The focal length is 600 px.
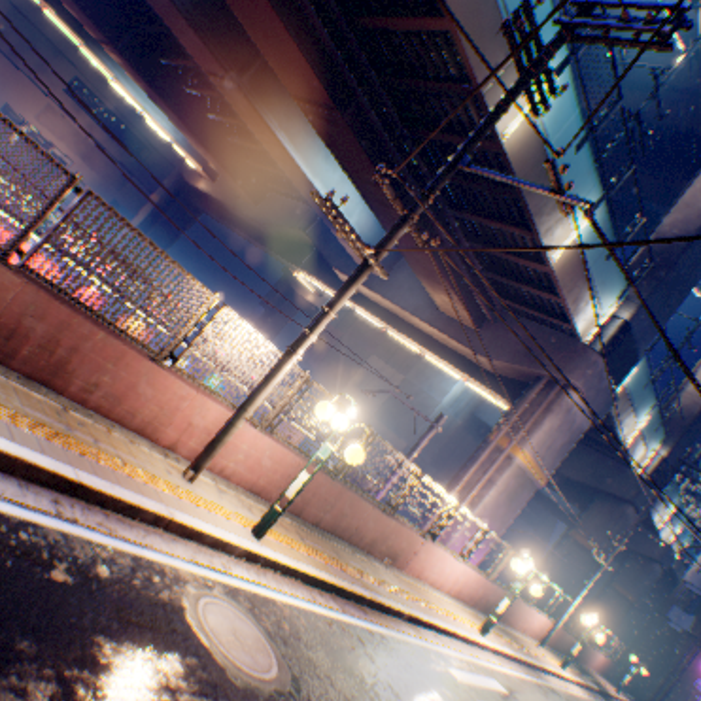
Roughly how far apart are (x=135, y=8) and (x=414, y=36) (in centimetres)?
1732

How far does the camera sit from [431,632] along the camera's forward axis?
13265mm

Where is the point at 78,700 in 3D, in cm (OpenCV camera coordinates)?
(-170, 216, 376)

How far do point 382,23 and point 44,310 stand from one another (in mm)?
10069

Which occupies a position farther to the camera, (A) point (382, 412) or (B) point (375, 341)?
(B) point (375, 341)

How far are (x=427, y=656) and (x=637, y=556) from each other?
123 feet

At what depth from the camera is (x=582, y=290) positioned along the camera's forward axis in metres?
20.0

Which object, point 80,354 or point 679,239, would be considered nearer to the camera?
point 679,239

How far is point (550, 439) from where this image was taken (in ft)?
71.9

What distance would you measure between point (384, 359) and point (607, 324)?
57.7 feet

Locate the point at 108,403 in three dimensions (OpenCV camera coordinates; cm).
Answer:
(-326, 70, 798)

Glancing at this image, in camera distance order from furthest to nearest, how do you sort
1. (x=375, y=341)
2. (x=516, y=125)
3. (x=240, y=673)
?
(x=375, y=341) > (x=516, y=125) > (x=240, y=673)

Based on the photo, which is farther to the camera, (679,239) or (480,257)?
(480,257)

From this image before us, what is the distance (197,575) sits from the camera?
21.9 feet

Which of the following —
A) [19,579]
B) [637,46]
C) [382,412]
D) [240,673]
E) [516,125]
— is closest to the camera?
[19,579]

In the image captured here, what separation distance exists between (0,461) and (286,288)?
155 ft

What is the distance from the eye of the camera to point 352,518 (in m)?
13.1

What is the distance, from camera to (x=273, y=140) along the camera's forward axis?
2108cm

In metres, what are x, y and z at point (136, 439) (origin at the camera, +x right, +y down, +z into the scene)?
(-3.01, 1.23, 8.38)

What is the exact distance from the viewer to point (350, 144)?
16358mm

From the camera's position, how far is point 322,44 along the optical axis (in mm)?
13891

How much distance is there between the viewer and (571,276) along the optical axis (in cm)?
1914

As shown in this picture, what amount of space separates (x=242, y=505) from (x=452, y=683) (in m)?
5.01
